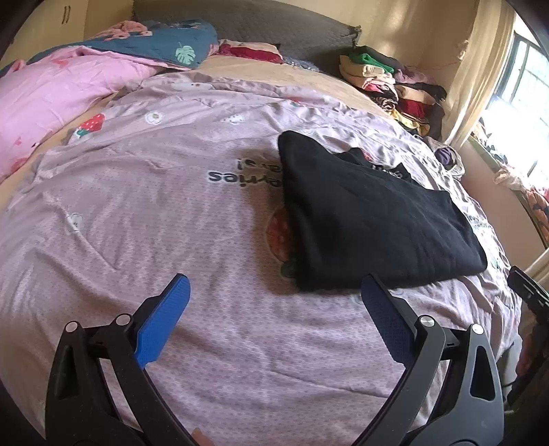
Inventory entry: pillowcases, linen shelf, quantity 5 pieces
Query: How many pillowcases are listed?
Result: The entry lists 5 pieces.
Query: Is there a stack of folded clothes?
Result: Yes, there is a pile of folded clothes at the back.
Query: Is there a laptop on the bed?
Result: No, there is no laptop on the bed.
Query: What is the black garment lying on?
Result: A patterned bedsheet
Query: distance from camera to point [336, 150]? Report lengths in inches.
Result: 14.8 in
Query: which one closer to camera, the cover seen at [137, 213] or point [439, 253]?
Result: the cover seen at [137, 213]
